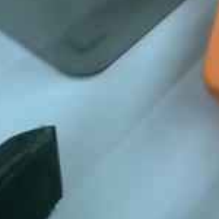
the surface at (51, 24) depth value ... 22.7 cm.
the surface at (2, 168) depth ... 7.0 cm.
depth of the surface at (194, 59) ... 20.4 cm.
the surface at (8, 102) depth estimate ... 19.9 cm.
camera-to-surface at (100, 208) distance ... 16.1 cm.
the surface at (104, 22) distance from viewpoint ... 22.5 cm.
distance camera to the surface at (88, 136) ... 18.2 cm.
